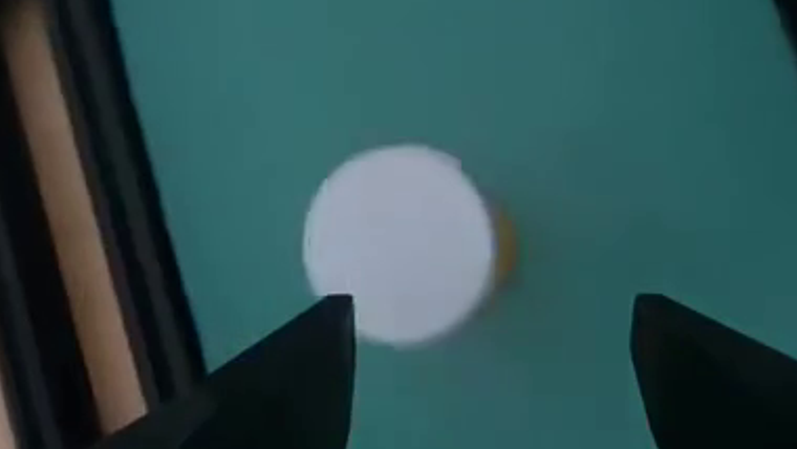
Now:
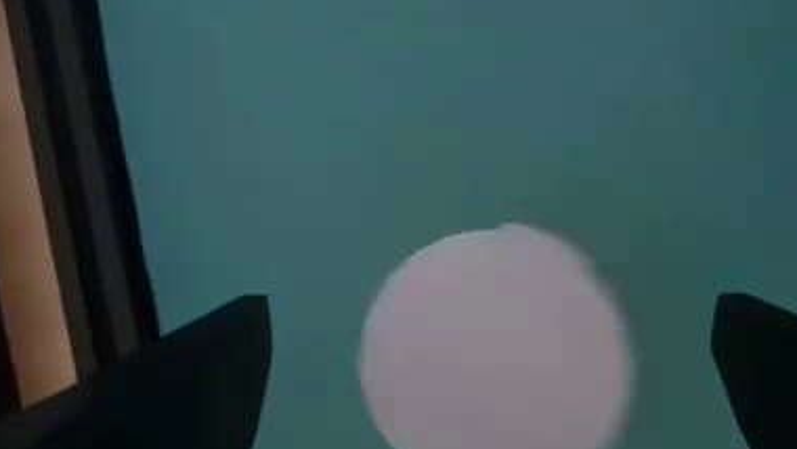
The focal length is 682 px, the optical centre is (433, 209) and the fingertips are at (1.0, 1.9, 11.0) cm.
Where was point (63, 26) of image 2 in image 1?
[95, 59]
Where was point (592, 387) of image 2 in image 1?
[464, 250]
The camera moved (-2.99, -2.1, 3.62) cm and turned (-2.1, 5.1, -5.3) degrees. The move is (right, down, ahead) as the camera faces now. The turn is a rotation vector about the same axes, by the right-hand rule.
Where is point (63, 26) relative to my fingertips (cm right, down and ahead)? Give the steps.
Match in image 1: (95, 59)
Lens distortion: small
Corrected for the turn = (95, 59) rotated by (2.1, -5.1, 5.3) degrees = (30, -11)
Parallax in y = -11 - 26 = -37 px
Pixels from centre = -11 - 209 = -220 px
Depth = (focal length * move down - pixels from centre * move ahead) / parallax = (682 * (-2.1) - (-220) * 3.62) / (-37) = (-1432.2 - (-796.4)) / (-37) = -635.8 / (-37) = 17.2 cm
Right of the camera: about -9.5 cm
Down from the camera: about -4.7 cm
Offset = (right, down, depth) - fingertips = (-9.5, -4.7, 17.2) - (1.0, 1.9, 11.0) = (-10.5, -6.6, 6.2) cm
Between the fingers? no
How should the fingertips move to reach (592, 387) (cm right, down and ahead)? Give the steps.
Match in image 1: (464, 250)
Lens distortion: small
Corrected for the turn = (464, 250) rotated by (2.1, -5.1, 5.3) degrees = (401, 225)
Parallax in x = 401 - 592 = -191 px
Pixels from centre = 401 - 433 = -32 px
Depth = (focal length * move right - pixels from centre * move ahead) / parallax = (682 * (-2.99) - (-32) * 3.62) / (-191) = (-2039.18 - (-115.84)) / (-191) = -1923.34 / (-191) = 10.1 cm
Right of the camera = (x - centre x) * depth / focal length = (592 - 433) * 10.1 / 682 = 2.4 cm
Down from the camera = (y - centre y) * depth / focal length = (387 - 209) * 10.1 / 682 = 2.6 cm
Offset = (right, down, depth) - fingertips = (2.4, 2.6, 10.1) - (1.0, 1.9, 11.0) = (1.4, 0.7, -0.9) cm
Between the fingers? yes
